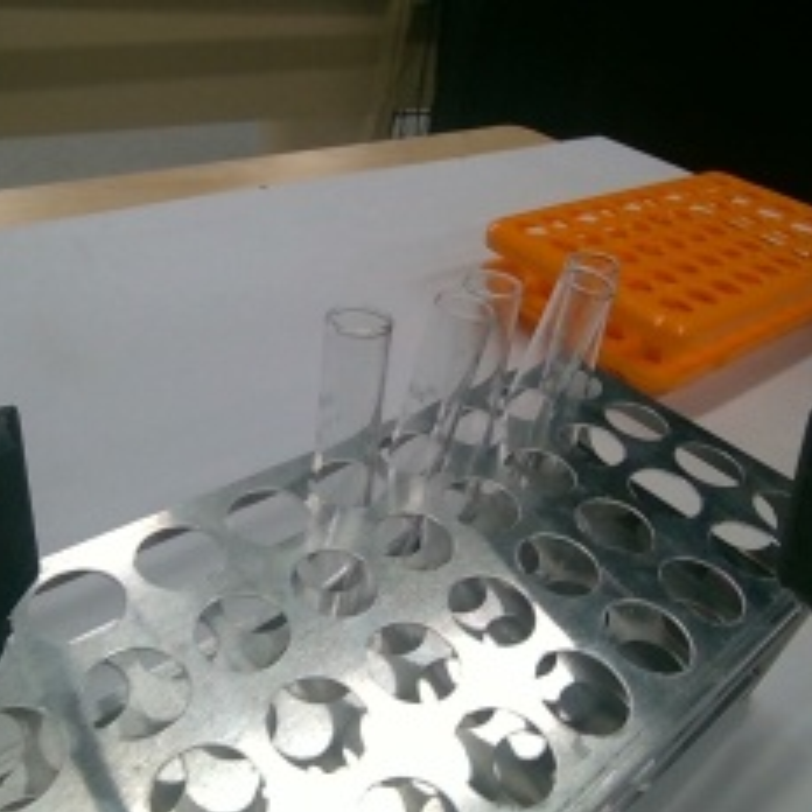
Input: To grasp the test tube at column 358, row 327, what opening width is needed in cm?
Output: 1.4 cm
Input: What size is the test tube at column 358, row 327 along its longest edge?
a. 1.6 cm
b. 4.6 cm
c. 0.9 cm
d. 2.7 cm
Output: b. 4.6 cm
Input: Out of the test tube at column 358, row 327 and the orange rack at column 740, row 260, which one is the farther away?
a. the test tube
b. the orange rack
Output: b. the orange rack
